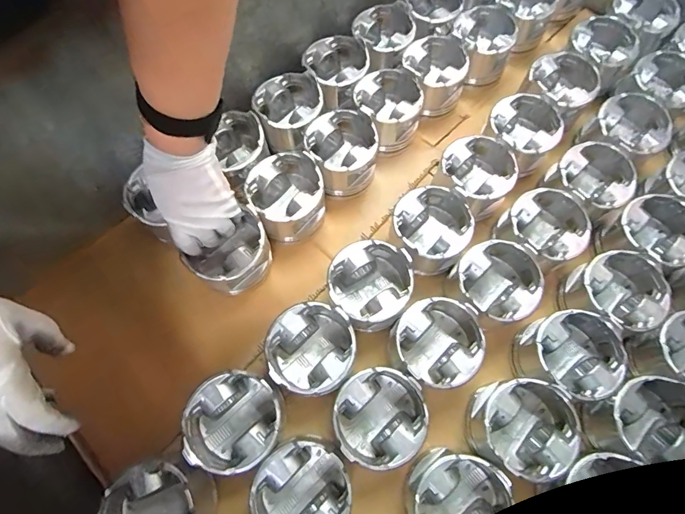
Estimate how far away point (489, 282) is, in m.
0.465
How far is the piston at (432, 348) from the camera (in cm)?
48.2
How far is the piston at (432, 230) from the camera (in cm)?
52.4
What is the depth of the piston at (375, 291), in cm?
50.1
